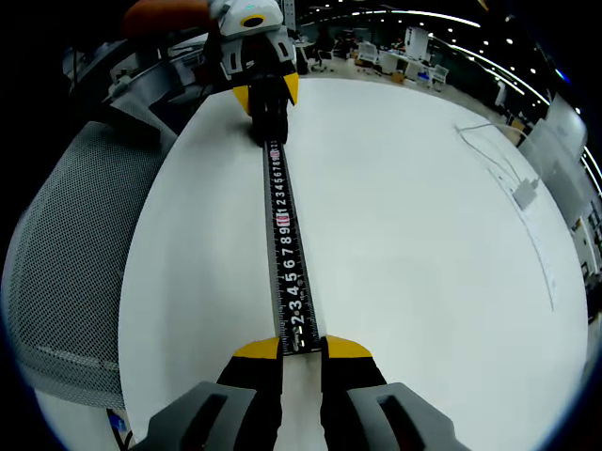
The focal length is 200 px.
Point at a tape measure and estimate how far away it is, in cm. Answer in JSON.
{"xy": [292, 293], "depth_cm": 12.9}
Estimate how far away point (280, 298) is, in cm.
12.7
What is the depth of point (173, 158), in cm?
23.8
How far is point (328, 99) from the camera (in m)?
0.33
